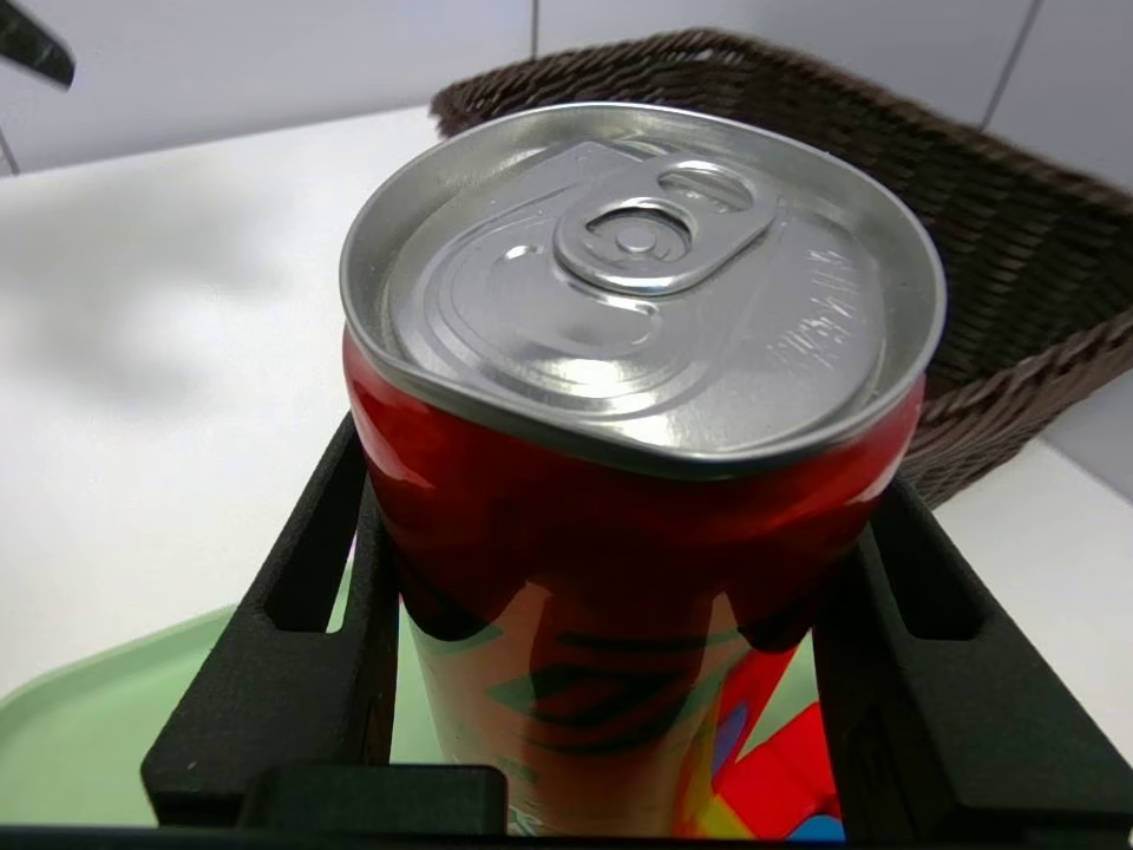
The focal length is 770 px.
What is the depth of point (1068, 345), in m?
0.223
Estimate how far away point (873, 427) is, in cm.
7.5
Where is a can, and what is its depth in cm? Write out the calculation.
Pixel: (642, 287)
Edges: (369, 469), (895, 469)
Span in pixels = 895 − 369 = 526 px
Actual span ≈ 5.8 cm
Distance = focal length × actual span / span in pixels = 770 × 5.8 / 526 = 8.5 cm
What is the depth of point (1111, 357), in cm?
22.0
